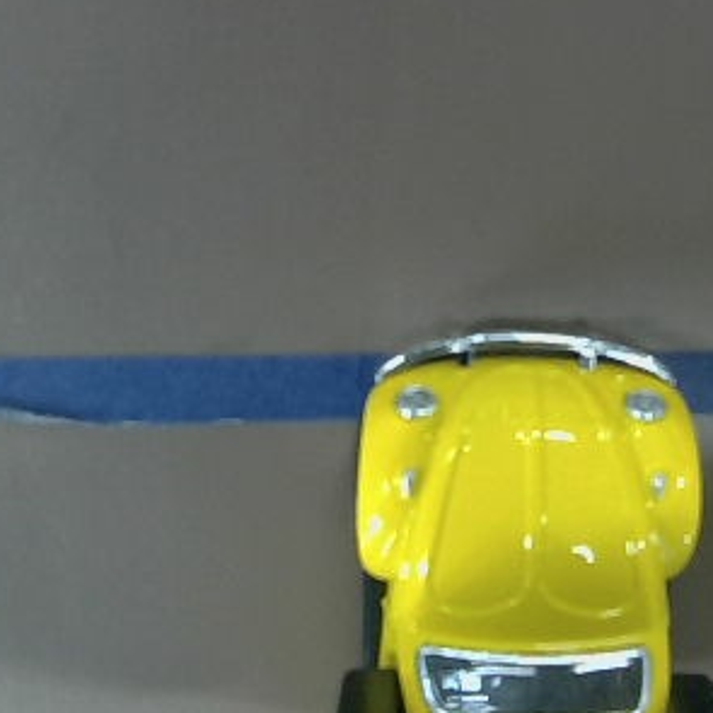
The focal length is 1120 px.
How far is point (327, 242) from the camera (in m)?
0.165
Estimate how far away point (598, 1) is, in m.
0.162
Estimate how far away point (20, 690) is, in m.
0.172
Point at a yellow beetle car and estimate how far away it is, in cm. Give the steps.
Position in the image: (525, 470)
Edges: (383, 623), (668, 623)
Size in pixels = 668 − 383 = 285 px
Physical size ≈ 3.7 cm
Distance = focal length × physical size ÷ size in pixels = 1120 × 3.7 ÷ 285 = 14.5 cm
